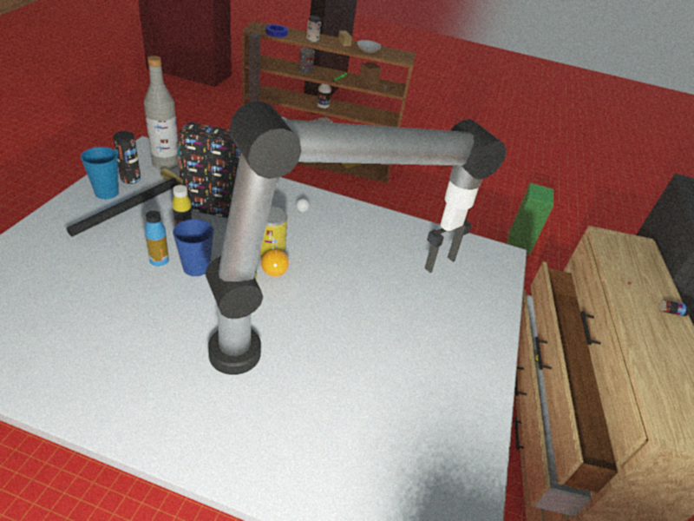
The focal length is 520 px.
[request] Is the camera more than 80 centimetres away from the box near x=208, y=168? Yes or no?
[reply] yes
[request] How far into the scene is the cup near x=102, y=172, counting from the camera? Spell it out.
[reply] one hundred twenty-seven centimetres
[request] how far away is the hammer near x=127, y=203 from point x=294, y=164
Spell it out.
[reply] seventy-three centimetres
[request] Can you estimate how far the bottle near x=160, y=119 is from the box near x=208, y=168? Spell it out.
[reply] twenty-five centimetres
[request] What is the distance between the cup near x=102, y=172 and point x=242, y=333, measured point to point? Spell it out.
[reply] sixty-three centimetres
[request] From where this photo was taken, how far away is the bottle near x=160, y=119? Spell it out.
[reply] one hundred thirty-seven centimetres
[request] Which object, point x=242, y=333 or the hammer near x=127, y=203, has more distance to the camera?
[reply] the hammer near x=127, y=203
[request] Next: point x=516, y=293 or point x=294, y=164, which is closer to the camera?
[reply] point x=294, y=164
